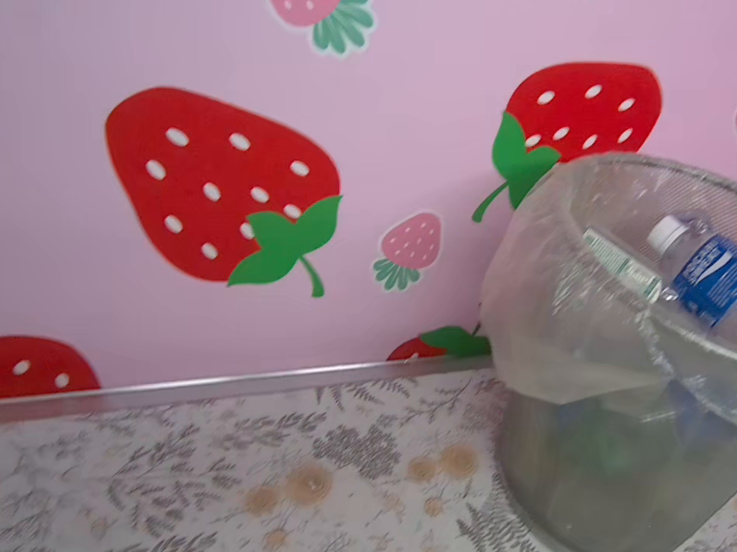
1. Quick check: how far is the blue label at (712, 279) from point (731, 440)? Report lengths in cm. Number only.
14.3
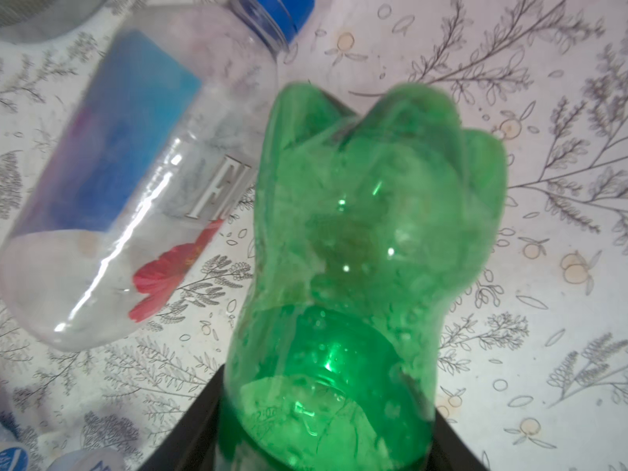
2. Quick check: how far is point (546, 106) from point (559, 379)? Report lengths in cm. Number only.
12.2
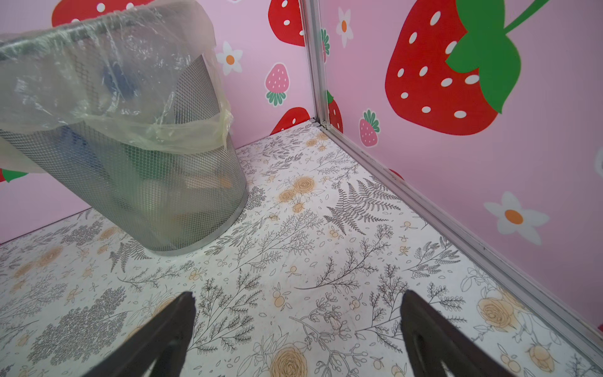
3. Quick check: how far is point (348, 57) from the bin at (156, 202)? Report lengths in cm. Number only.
43.0
